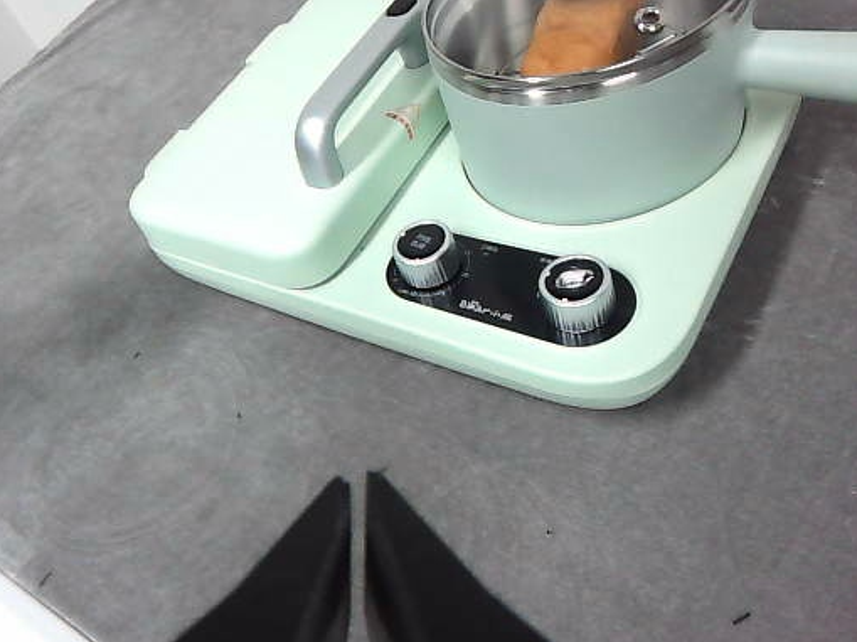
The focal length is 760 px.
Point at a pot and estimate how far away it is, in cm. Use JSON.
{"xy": [606, 144], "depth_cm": 35.4}
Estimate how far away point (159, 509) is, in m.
0.45
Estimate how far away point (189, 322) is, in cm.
53.6
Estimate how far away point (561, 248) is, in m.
0.39
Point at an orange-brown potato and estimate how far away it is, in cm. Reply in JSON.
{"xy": [585, 31], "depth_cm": 36.0}
